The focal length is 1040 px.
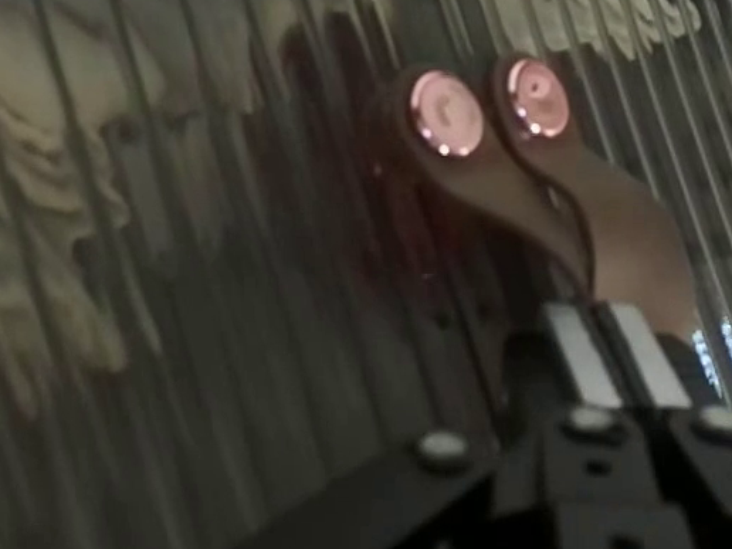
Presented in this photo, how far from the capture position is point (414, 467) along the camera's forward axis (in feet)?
0.39

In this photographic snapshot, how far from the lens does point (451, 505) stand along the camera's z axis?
0.364 feet

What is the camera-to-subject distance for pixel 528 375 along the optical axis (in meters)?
0.17

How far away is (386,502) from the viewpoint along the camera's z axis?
4.38 inches

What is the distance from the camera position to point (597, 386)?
0.14 meters

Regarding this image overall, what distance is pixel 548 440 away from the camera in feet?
0.41

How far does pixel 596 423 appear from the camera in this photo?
12.6 cm

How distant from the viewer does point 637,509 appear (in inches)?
4.04

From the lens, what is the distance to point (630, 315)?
16.0 centimetres
